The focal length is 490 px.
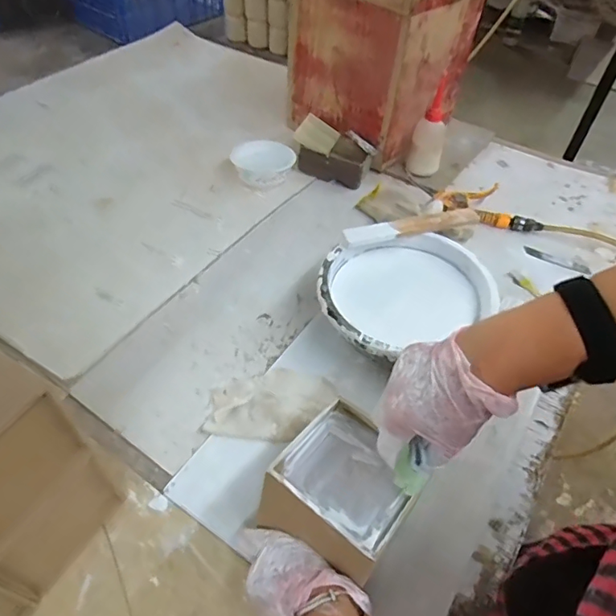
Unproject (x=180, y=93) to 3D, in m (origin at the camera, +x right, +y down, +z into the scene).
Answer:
(-0.299, -0.502, 1.145)

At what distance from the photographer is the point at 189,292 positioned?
2.327 feet

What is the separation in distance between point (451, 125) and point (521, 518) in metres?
0.81

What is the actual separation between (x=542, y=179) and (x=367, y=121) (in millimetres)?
369

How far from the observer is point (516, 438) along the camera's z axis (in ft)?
1.90

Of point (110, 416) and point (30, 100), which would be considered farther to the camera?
point (30, 100)

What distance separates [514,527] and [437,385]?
0.858 ft

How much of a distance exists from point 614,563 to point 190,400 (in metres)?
0.48

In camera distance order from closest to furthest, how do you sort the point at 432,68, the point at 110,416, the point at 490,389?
the point at 490,389
the point at 110,416
the point at 432,68

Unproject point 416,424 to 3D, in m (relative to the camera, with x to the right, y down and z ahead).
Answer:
(0.082, 0.088, 0.370)

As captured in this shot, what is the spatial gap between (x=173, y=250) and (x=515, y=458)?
548mm

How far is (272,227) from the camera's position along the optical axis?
2.645 feet

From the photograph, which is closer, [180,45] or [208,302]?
[208,302]

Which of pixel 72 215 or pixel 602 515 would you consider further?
pixel 602 515

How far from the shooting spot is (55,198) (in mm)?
798

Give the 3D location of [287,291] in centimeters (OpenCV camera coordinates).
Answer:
(-3.0, -2.4, 72.4)

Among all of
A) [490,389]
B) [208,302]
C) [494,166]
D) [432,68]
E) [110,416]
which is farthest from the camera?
[494,166]

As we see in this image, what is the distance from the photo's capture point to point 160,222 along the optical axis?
785mm

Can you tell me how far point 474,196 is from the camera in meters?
0.87

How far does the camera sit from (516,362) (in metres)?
0.34

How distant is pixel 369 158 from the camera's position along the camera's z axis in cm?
88.9

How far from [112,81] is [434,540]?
1127 mm

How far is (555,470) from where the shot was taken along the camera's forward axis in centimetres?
132.4
